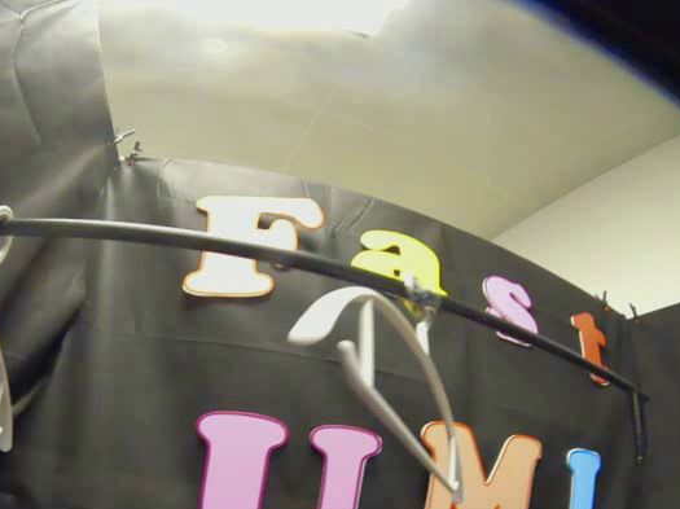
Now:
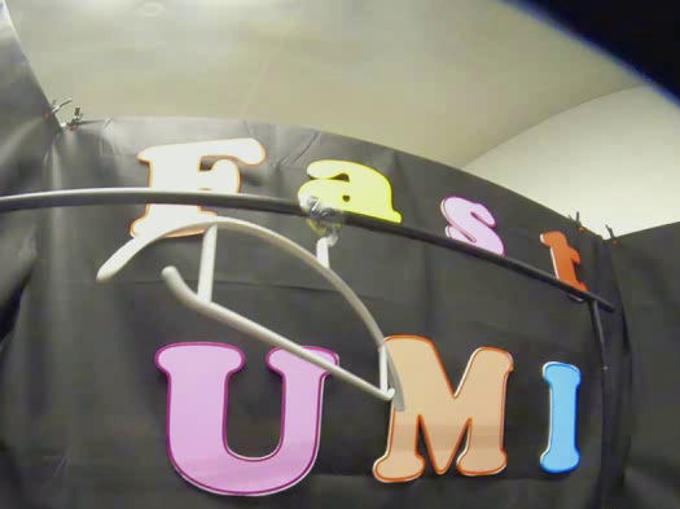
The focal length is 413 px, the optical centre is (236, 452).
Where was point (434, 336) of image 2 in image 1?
[471, 421]
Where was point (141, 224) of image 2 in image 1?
[196, 279]
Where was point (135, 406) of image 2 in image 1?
[169, 470]
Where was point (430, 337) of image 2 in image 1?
[468, 422]
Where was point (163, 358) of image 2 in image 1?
[205, 424]
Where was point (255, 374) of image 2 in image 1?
[298, 452]
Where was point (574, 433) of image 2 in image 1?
out of view
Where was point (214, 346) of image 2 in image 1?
[258, 418]
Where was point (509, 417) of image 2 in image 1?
[533, 504]
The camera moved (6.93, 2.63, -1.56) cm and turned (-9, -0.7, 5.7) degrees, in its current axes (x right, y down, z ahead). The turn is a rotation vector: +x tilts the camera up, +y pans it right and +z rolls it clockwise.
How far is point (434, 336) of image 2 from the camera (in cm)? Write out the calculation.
Match in image 1: (471, 421)
Lens distortion: too large to triangulate
Estimated depth ≈ 67.8 cm
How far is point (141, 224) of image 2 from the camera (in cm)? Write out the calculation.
Match in image 1: (196, 279)
Lens distortion: too large to triangulate
Estimated depth ≈ 65.6 cm
